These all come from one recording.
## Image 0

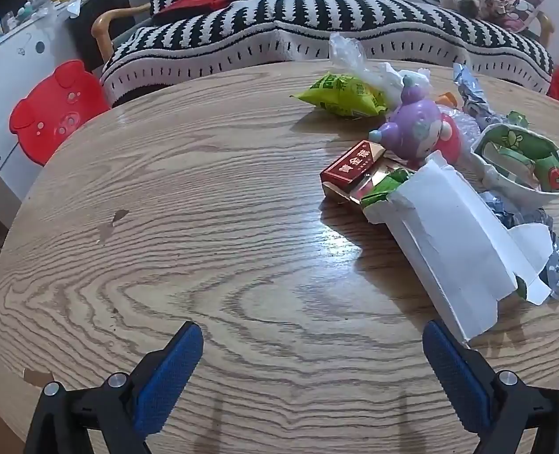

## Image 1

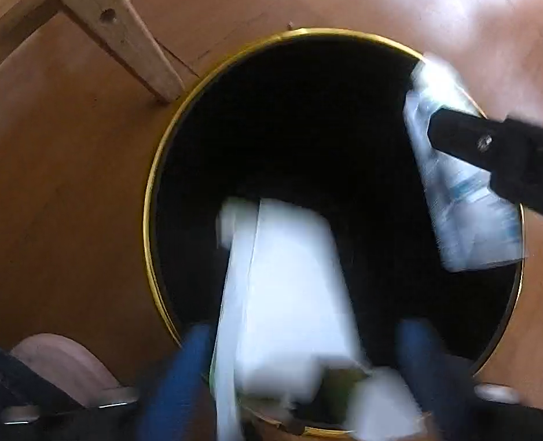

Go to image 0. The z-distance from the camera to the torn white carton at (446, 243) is 12.2 centimetres.
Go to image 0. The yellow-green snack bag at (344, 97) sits 23.0 centimetres from the camera.
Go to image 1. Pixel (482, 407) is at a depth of 6.6 centimetres.
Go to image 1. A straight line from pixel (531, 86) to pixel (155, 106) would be 74.7 centimetres long.
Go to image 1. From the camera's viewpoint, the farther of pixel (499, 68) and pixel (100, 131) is pixel (499, 68).
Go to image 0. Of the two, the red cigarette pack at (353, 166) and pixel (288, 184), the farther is pixel (288, 184).
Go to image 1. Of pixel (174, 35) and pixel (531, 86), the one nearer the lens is pixel (174, 35).
